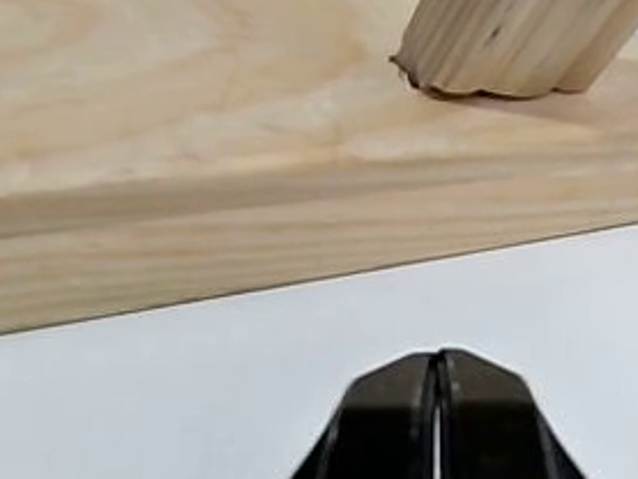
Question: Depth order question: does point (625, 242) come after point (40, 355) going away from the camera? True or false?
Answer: true

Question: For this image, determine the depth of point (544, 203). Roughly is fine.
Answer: 14 cm

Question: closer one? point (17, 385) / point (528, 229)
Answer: point (17, 385)

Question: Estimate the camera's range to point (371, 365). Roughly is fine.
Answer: 12 cm

